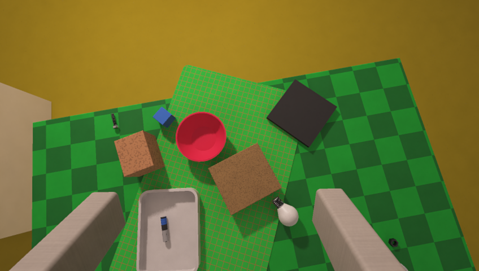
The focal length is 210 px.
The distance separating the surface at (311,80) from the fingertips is 42.5 centimetres.
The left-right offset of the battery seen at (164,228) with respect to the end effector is 13.0 centimetres to the left.
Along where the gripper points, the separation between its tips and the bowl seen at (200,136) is 32.3 centimetres.
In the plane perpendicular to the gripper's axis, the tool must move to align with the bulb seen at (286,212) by 9.5 centimetres to the right and 19.8 centimetres down.
